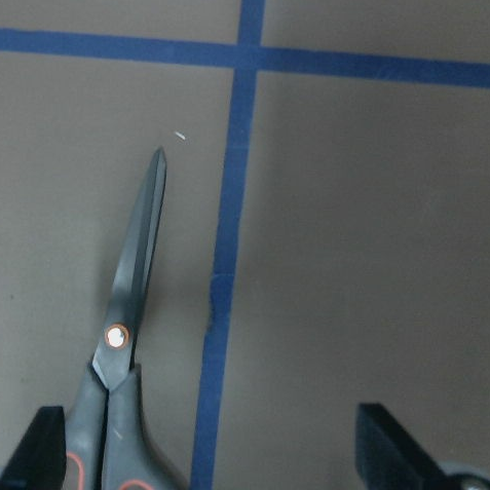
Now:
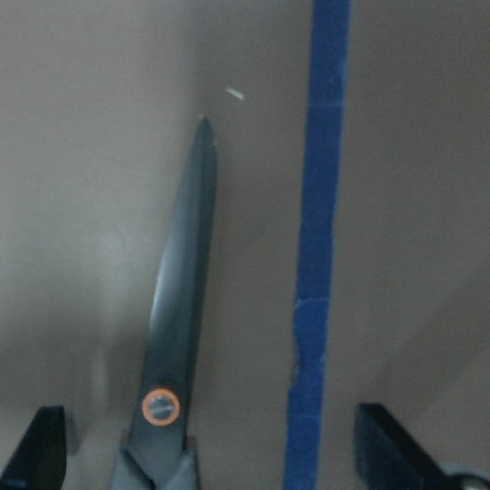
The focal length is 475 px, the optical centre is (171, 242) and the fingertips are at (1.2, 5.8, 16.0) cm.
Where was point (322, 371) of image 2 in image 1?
[227, 324]
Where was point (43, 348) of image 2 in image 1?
[45, 294]
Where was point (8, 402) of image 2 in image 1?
[19, 329]
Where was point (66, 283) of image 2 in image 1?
[63, 250]
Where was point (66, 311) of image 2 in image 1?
[62, 270]
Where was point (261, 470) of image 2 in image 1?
[183, 392]
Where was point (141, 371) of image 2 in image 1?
[106, 311]
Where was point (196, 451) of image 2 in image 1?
[140, 373]
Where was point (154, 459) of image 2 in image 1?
[110, 373]
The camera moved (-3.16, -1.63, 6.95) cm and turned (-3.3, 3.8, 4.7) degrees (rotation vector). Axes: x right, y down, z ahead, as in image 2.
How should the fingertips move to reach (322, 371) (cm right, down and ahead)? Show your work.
Same point in image 1: (227, 324)
Lens distortion: small
Without the rotation = (227, 324) rotated by (3.3, -3.8, -4.7) degrees = (200, 292)
Shift in x = 200 - 322 = -122 px
Pixels from centre = 200 - 171 = 29 px
Depth = (focal length × move right - pixels from centre × move ahead) / shift = (475 × (-3.16) - 29 × 6.95) / (-122) = (-1501 - 201.55) / (-122) = -1702.55 / (-122) = 14.0 cm
Right of the camera = (x - centre x) × depth / focal length = (322 - 171) × 14.0 / 475 = 4.5 cm
Down from the camera = (y - centre y) × depth / focal length = (371 - 242) × 14.0 / 475 = 3.8 cm
From the fingertips = (right, down, depth) - fingertips = (4.5, 3.8, 14.0) - (1.2, 5.8, 16.0) = (3.3, -2.0, -2.0) cm
Between the fingers? no
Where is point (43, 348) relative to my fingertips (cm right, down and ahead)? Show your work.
Same point in image 1: (45, 294)
Lens distortion: small
Without the rotation = (45, 294) rotated by (3.3, -3.8, -4.7) degrees = (15, 279)
Shift in y = 279 - 348 = -69 px
Pixels from centre = 279 - 242 = 37 px
Depth = (focal length × move down - pixels from centre × move ahead) / shift = (475 × (-1.63) - 37 × 6.95) / (-69) = (-774.25 - 257.15) / (-69) = -1031.4 / (-69) = 14.9 cm
Right of the camera = (x - centre x) × depth / focal length = (43 - 171) × 14.9 / 475 = -4.0 cm
Down from the camera = (y - centre y) × depth / focal length = (348 - 242) × 14.9 / 475 = 3.3 cm
From the fingertips = (right, down, depth) - fingertips = (-4.0, 3.3, 14.9) - (1.2, 5.8, 16.0) = (-5.2, -2.5, -1.1) cm
Between the fingers? no
